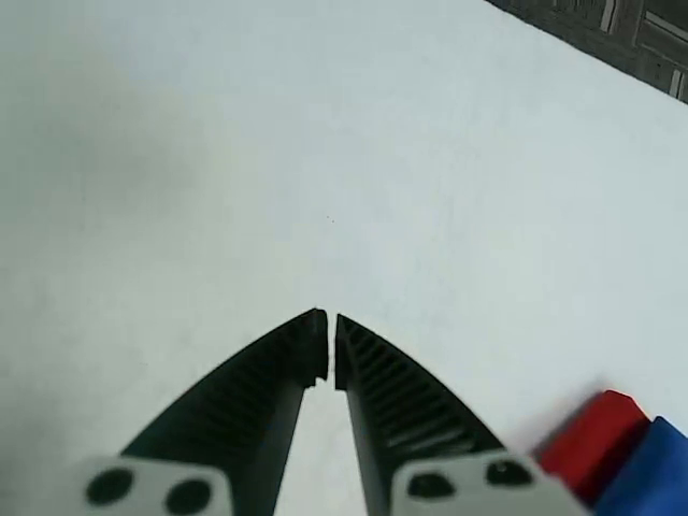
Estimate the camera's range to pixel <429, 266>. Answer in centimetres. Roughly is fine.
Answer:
About 27 centimetres
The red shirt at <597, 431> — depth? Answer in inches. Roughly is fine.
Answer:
About 10 inches
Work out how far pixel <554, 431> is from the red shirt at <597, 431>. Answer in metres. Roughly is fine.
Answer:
About 0.02 metres
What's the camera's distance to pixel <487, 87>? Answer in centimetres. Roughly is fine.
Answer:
About 28 centimetres
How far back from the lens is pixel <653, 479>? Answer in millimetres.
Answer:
About 231 millimetres
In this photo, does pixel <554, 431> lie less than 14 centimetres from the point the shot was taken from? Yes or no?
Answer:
No
